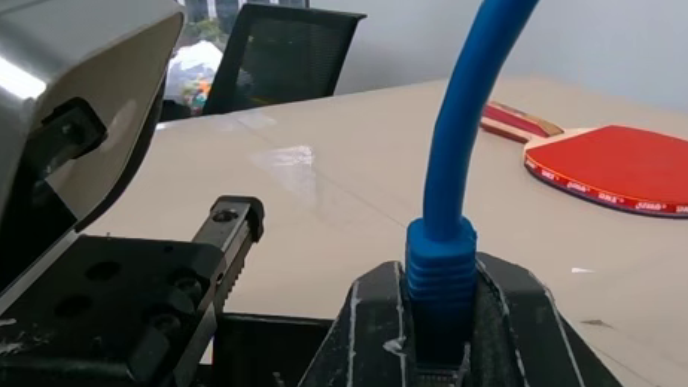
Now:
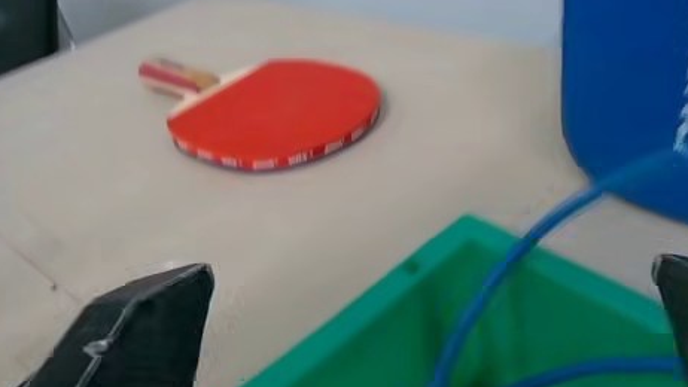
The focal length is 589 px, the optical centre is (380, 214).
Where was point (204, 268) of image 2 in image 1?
on the gripper
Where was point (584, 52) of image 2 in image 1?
out of view
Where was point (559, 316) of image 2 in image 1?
out of view
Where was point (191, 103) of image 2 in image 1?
[545, 142]
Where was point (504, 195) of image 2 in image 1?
out of view
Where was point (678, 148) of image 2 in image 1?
out of view
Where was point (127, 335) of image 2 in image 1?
on the gripper
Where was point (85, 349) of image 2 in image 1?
on the gripper
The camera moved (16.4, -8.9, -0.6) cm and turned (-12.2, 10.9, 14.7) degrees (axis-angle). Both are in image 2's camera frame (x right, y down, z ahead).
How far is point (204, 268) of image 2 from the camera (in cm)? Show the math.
Match in image 1: it moves with the camera, so can't triangulate
Depth by eye ≈ 9.9 cm
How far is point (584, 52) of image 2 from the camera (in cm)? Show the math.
Match in image 1: out of view, so can't triangulate
Depth by eye ≈ 28.4 cm
